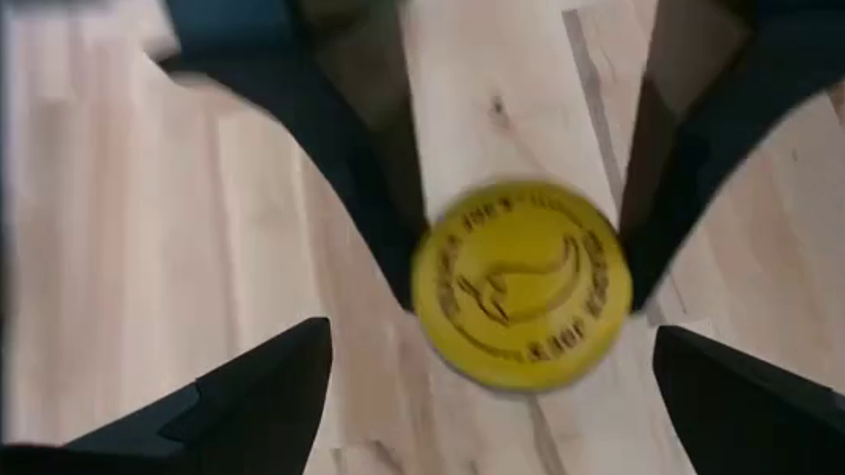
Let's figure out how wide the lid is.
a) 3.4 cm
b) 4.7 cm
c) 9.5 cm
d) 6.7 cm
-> b
